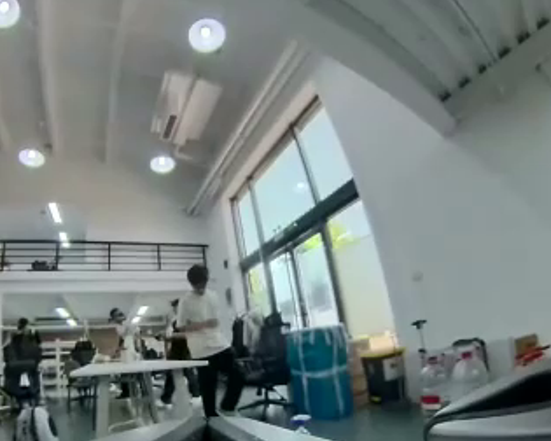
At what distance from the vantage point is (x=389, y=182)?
2.983 meters

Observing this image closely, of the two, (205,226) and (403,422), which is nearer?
(403,422)

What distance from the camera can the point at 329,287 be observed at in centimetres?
384.5

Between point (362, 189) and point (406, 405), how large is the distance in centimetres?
228.0

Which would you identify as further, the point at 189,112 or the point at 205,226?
the point at 205,226

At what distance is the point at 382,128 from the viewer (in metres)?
3.096

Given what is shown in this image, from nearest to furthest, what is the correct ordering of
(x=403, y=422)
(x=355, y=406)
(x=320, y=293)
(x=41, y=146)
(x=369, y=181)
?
1. (x=403, y=422)
2. (x=355, y=406)
3. (x=369, y=181)
4. (x=320, y=293)
5. (x=41, y=146)

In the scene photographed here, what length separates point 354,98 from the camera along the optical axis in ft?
11.269

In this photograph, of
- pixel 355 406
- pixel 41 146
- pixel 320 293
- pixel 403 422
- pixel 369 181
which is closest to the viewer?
pixel 403 422

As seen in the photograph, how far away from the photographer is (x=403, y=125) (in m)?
2.892

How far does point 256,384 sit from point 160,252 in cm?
434.0

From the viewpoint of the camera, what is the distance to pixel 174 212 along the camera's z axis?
252.02 inches

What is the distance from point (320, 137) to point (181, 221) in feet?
12.871

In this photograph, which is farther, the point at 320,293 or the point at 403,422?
the point at 320,293

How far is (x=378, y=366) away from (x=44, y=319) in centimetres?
660.4

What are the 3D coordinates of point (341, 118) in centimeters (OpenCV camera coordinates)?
(87.4, -131.8, 356.4)

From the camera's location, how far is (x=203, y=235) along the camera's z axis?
6710mm

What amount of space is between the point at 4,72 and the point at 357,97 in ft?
18.967

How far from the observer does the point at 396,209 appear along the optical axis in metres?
2.879

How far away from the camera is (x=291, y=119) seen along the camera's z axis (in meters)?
4.708

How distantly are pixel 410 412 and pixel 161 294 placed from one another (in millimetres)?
5089

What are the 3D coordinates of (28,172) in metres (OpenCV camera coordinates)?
(-5.284, -1.446, 4.407)

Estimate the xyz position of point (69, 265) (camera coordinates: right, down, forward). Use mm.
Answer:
(-4346, 763, 4490)
